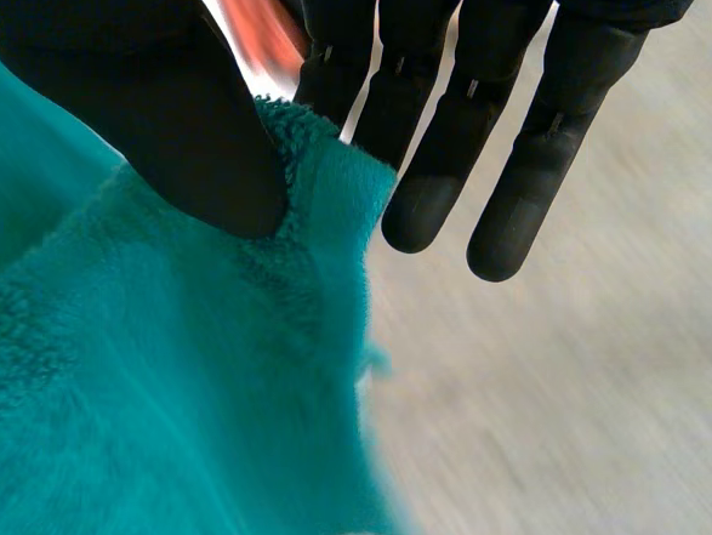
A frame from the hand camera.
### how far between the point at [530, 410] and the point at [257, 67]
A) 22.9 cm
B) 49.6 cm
B

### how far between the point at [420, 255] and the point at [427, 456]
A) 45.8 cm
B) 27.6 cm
B

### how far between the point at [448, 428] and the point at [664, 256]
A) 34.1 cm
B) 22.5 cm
A

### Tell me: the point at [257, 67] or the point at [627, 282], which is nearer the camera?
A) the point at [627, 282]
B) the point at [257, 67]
B

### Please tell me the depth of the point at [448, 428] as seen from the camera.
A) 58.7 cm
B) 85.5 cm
A

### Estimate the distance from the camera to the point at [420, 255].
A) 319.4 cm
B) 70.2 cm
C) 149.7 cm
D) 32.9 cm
B

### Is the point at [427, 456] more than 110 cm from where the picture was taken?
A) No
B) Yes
A

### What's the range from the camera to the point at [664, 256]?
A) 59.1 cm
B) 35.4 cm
A

